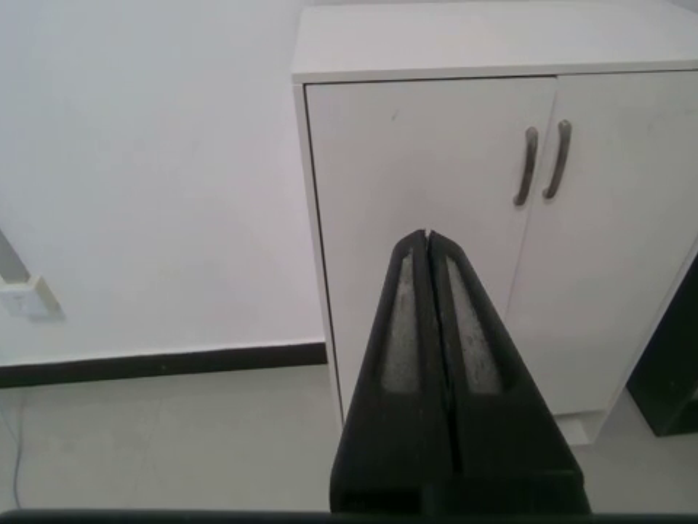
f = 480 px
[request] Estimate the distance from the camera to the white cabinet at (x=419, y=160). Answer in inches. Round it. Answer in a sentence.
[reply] The white cabinet at (x=419, y=160) lies at roughly 19 inches from the camera.
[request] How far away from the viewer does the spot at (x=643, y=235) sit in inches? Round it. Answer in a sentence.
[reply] The spot at (x=643, y=235) has a depth from the camera of 22 inches.
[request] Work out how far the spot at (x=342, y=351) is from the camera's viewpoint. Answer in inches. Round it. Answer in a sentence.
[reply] Looking through the camera, the spot at (x=342, y=351) is about 26 inches away.
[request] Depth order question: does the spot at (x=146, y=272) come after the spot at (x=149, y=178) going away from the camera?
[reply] Yes.
